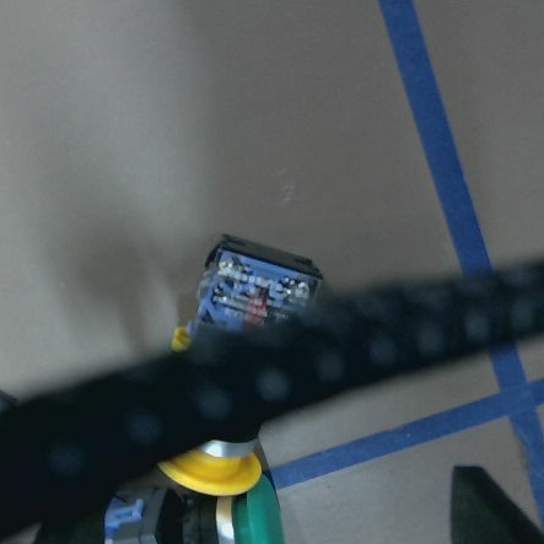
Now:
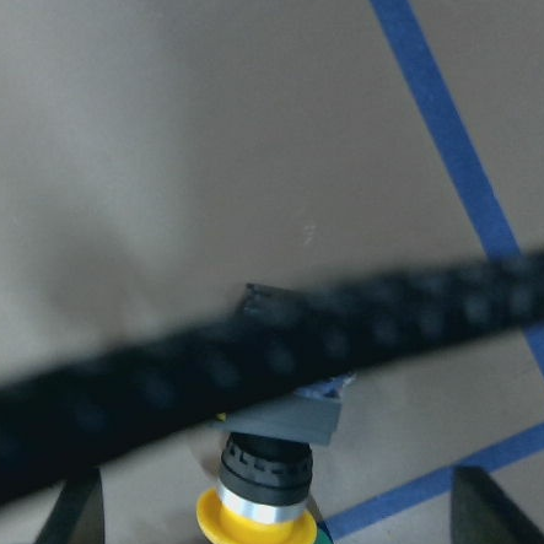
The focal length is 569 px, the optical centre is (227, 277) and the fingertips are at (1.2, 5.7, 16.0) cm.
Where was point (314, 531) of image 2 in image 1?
[259, 472]
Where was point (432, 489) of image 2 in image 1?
[375, 450]
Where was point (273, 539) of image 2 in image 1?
[219, 473]
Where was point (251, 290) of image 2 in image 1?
[225, 239]
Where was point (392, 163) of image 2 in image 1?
[373, 137]
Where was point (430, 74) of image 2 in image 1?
[419, 55]
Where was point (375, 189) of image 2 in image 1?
[354, 160]
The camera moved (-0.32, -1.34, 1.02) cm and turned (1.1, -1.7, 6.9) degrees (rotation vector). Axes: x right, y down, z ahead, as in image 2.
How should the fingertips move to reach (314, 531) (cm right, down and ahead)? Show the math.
In image 1: (259, 472)
Lens distortion: small
With the camera's turn undone = (259, 472) rotated by (-1.1, 1.7, -6.9) degrees = (300, 478)
Shift in y = 478 - 531 = -53 px
Pixels from centre = 478 - 277 = 201 px
Depth = (focal length * move down - pixels from centre * move ahead) / shift = (569 * (-1.34) - 201 * 1.02) / (-53) = (-762.46 - 205.02) / (-53) = -967.48 / (-53) = 18.3 cm
Right of the camera = (x - centre x) * depth / focal length = (314 - 227) * 18.3 / 569 = 2.8 cm
Down from the camera = (y - centre y) * depth / focal length = (531 - 277) * 18.3 / 569 = 8.2 cm
Offset = (right, down, depth) - fingertips = (2.8, 8.2, 18.3) - (1.2, 5.7, 16.0) = (1.6, 2.5, 2.3) cm
Between the fingers? no
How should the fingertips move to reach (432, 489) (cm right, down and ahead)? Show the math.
In image 1: (375, 450)
Lens distortion: small
With the camera's turn undone = (375, 450) rotated by (-1.1, 1.7, -6.9) degrees = (415, 443)
Shift in y = 443 - 489 = -46 px
Pixels from centre = 443 - 277 = 166 px
Depth = (focal length * move down - pixels from centre * move ahead) / shift = (569 * (-1.34) - 166 * 1.02) / (-46) = (-762.46 - 169.32) / (-46) = -931.78 / (-46) = 20.3 cm
Right of the camera = (x - centre x) * depth / focal length = (432 - 227) * 20.3 / 569 = 7.3 cm
Down from the camera = (y - centre y) * depth / focal length = (489 - 277) * 20.3 / 569 = 7.6 cm
Offset = (right, down, depth) - fingertips = (7.3, 7.6, 20.3) - (1.2, 5.7, 16.0) = (6.1, 1.9, 4.3) cm
Between the fingers? no
